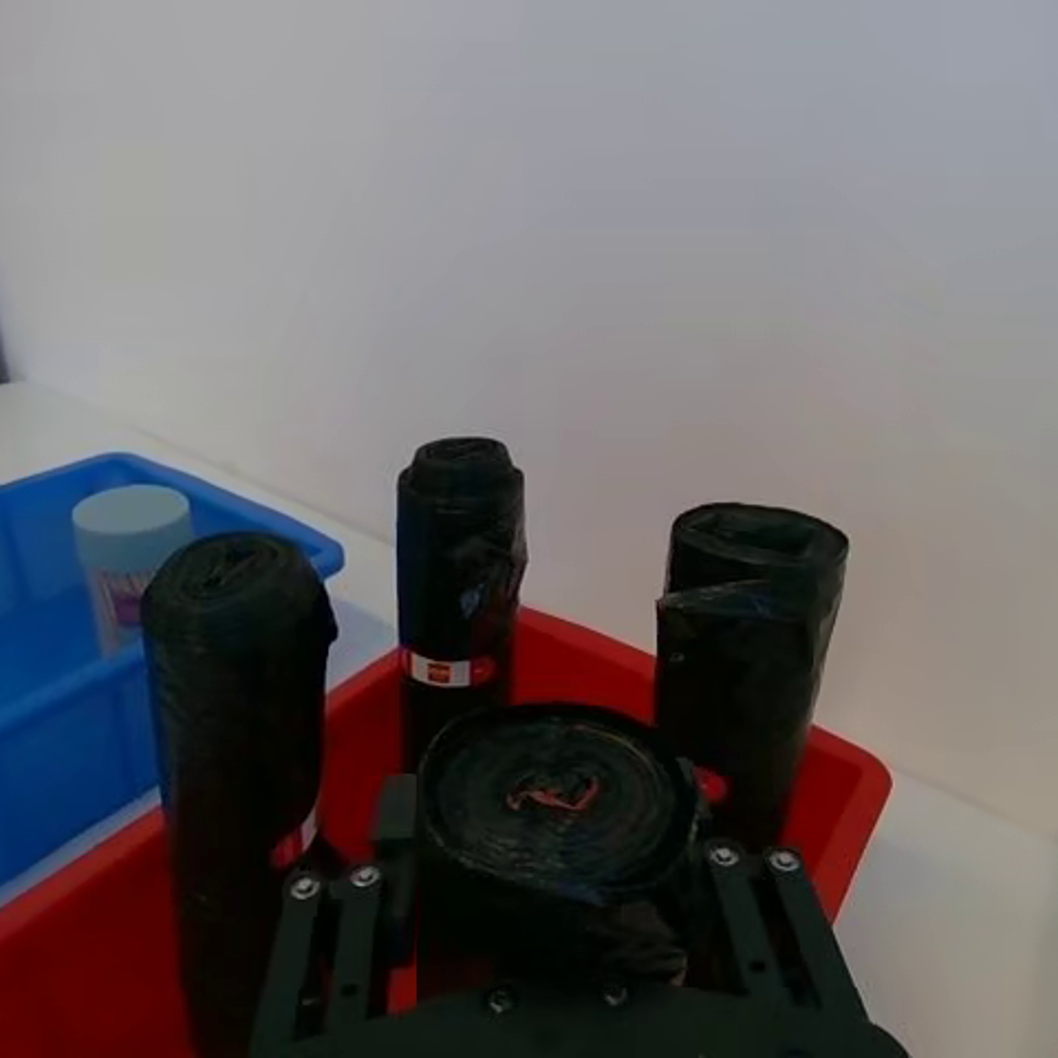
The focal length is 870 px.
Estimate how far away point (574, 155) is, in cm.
39.1
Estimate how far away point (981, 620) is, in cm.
35.3
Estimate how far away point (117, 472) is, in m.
0.471
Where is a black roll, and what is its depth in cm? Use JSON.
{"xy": [241, 627], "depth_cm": 18.4}
